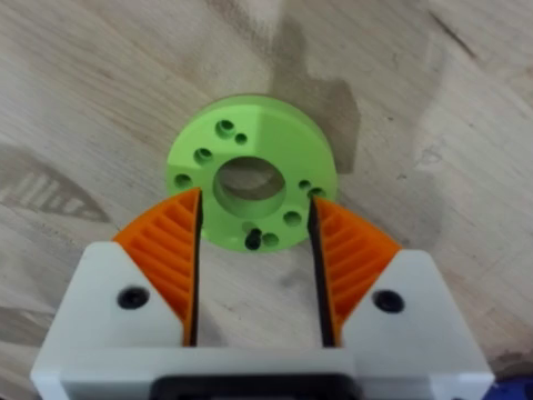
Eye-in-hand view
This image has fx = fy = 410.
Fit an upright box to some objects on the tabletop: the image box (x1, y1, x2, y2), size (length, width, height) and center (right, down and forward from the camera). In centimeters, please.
green plastic ring: [167, 96, 338, 252]; [8.0, 7.5, 3.5]; [-0.8, -1.6, 20.5] cm

